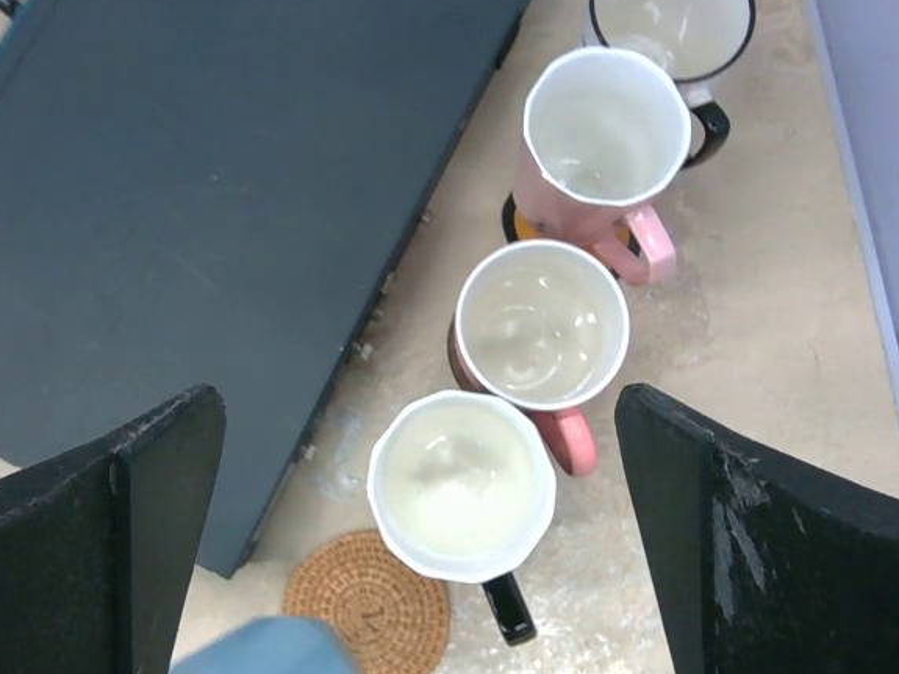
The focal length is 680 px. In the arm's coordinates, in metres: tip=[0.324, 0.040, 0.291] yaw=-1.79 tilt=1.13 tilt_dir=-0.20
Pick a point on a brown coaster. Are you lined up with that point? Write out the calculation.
Brown coaster: pixel (383, 605)
Going straight down, the gripper lands at: (443, 444)
Gap right in the picture ≈ -0.039 m
Gap up in the picture ≈ -0.087 m
Picture right, in the arm's axes = (cos(yaw), sin(yaw)) = (cos(-1.79), sin(-1.79)) = (-0.217, -0.976)
Picture up, in the arm's axes = (-sin(yaw), cos(yaw)) = (0.976, -0.217)
Move = gap right × picture right + gap up × picture up = -0.039 × (-0.217, -0.976) + (-0.087) × (0.976, -0.217) = (-0.076, 0.057) m
New position = tip + move = (0.324, 0.040) + (-0.076, 0.057) = (0.248, 0.097) m
Distance to move = √((-0.076)² + 0.057²) = 0.095 m
Lined up (within 0.02 m)? 0.095 ≥ 0.02, so no
